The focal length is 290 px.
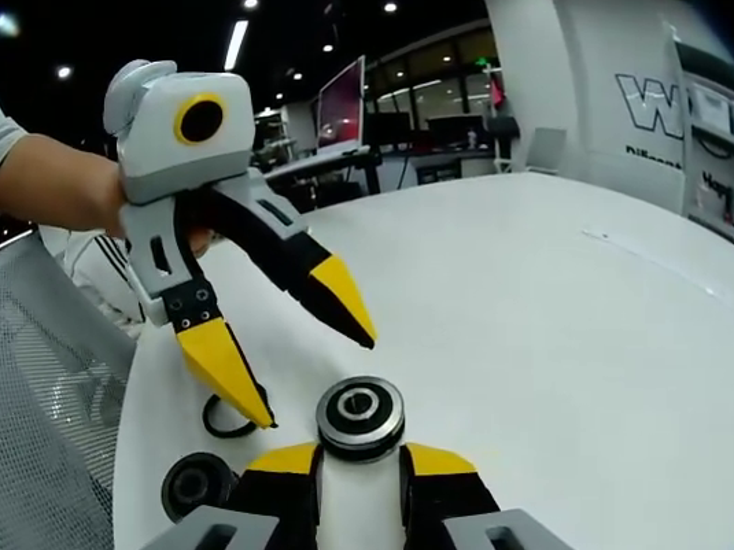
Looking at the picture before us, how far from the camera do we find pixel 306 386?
16.3 centimetres

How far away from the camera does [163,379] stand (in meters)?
0.176

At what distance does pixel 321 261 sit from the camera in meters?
0.144

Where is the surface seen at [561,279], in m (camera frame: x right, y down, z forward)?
(0.188, 0.000, 0.235)

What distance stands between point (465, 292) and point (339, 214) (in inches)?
14.03

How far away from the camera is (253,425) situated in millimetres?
136

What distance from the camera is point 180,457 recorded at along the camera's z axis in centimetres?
11.5

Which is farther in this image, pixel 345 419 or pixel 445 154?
pixel 445 154

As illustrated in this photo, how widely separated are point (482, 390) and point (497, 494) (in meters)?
0.063

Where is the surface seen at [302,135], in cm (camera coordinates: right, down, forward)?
(-106.9, -239.5, 444.3)

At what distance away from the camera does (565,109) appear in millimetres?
1476

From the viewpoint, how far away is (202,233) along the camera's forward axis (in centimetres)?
17.6

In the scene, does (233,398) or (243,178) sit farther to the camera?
(243,178)

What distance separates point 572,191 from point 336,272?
0.786 meters

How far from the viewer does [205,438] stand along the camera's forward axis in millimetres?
129

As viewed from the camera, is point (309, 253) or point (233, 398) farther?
point (309, 253)
